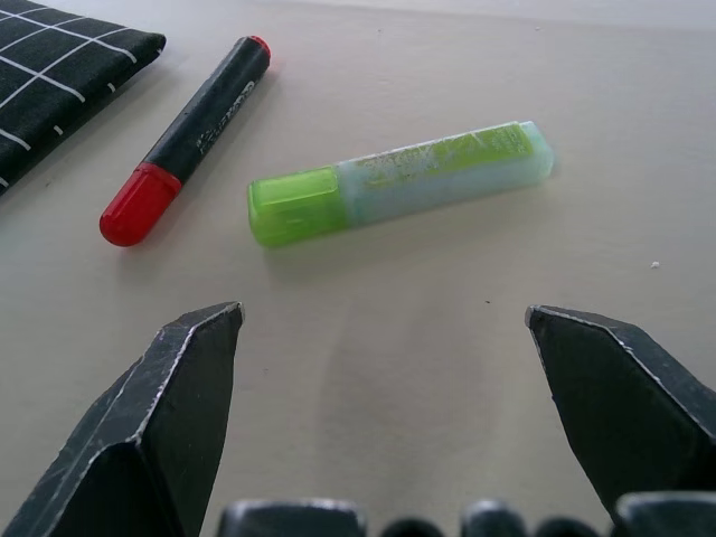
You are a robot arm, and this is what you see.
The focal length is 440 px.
Input: Determine whether the marker seen at <165, 170> is wider than 30 mm.
Output: no
Input: The marker seen at <165, 170> is how far from the camera?
Output: 172 mm from the camera.
